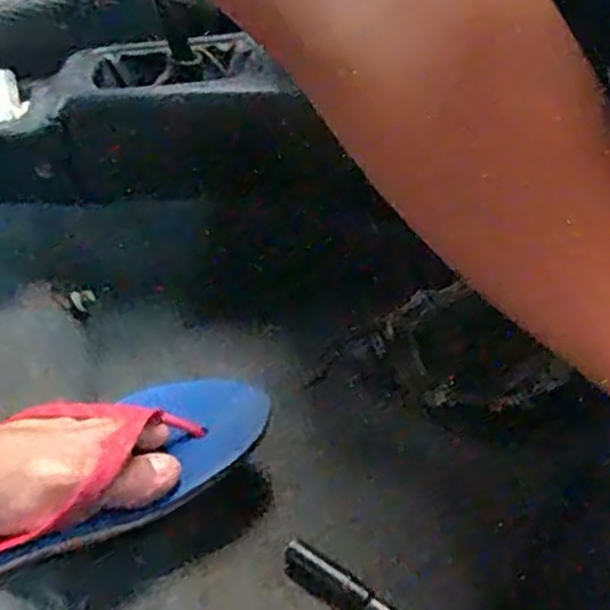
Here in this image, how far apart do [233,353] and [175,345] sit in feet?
0.17

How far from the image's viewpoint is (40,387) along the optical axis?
26.51 inches

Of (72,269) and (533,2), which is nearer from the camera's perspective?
(533,2)

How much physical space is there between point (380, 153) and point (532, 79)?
64mm

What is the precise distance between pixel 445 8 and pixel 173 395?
1.214 feet

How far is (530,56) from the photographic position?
246 millimetres

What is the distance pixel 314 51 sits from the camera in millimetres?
264

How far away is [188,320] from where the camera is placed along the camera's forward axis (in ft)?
2.30

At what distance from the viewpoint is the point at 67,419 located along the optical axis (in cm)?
53.1

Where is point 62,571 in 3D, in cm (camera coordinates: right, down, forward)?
(-14.2, 15.8, 48.6)

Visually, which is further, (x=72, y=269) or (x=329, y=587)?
(x=72, y=269)

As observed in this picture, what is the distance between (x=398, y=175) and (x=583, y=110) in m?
0.07

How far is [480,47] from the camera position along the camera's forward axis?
0.25 meters

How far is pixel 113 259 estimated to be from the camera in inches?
27.78

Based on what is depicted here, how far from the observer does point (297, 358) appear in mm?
685

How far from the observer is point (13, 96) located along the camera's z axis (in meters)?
0.72

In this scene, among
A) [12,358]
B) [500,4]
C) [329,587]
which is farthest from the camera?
[12,358]

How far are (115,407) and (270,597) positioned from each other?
0.17 metres

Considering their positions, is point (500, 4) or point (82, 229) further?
point (82, 229)

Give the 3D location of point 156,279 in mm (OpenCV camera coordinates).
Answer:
(-133, -25, 704)

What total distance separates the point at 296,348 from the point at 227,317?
0.234 ft

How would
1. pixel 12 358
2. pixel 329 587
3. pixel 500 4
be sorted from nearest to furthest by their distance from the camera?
1. pixel 500 4
2. pixel 329 587
3. pixel 12 358

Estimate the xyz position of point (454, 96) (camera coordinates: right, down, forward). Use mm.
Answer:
(53, -75, 253)
